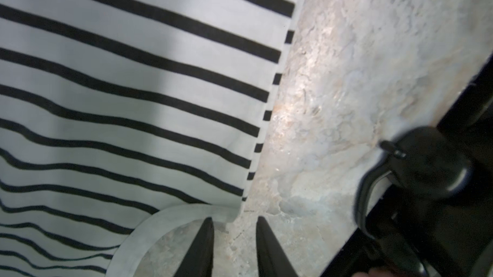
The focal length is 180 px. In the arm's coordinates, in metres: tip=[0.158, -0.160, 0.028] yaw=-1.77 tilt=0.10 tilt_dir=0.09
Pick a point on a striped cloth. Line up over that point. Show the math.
Striped cloth: pixel (134, 51)
Going straight down, the gripper lands at: (233, 190)
Gap right in the image ~ -0.049 m
Gap up in the image ~ 0.079 m
Image right, in the arm's axes = (cos(yaw), sin(yaw)) = (cos(-1.77), sin(-1.77)) = (-0.198, -0.980)
Image up, in the arm's axes = (-sin(yaw), cos(yaw)) = (0.980, -0.198)
Move = gap right * image right + gap up * image up = -0.049 * (-0.198, -0.980) + 0.079 * (0.980, -0.198) = (0.087, 0.032) m
Goal = tip + move = (0.158, -0.160) + (0.087, 0.032) = (0.245, -0.128) m
Distance to move = sqrt(0.087**2 + 0.032**2) = 0.093 m
Lined up already (within 0.02 m)? 0.093 >= 0.02, so no
